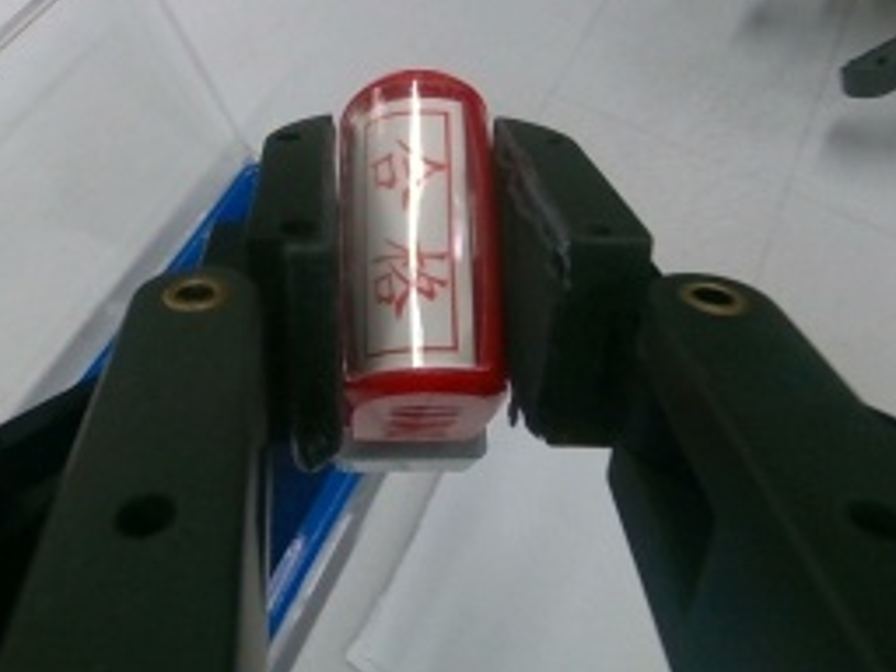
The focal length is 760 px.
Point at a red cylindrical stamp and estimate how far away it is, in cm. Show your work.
Position in the image: (418, 250)
Edge pixels: (416, 71), (425, 438)
Size in the image = √((425 − 416)² + (438 − 71)²) = 367 px
True size ≈ 5.3 cm
Depth = focal length × true size ÷ size in the image = 760 × 5.3 ÷ 367 = 11.0 cm
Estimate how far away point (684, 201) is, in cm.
27.0
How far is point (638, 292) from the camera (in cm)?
8.3
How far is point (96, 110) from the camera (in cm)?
22.4
